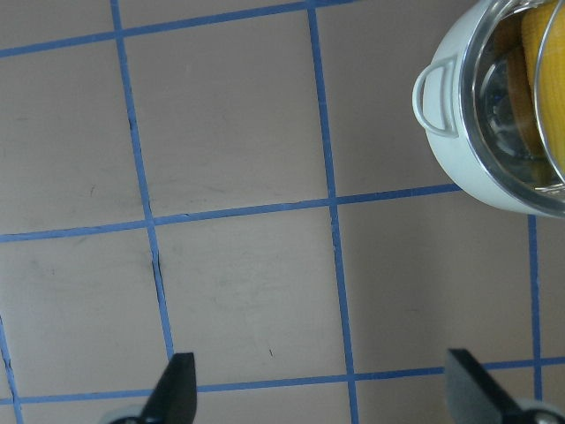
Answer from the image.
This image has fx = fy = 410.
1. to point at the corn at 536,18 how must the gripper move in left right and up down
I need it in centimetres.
23.1 cm right and 22.1 cm up, then it's aligned.
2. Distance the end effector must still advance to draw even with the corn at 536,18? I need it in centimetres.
Close to 25.6 cm.
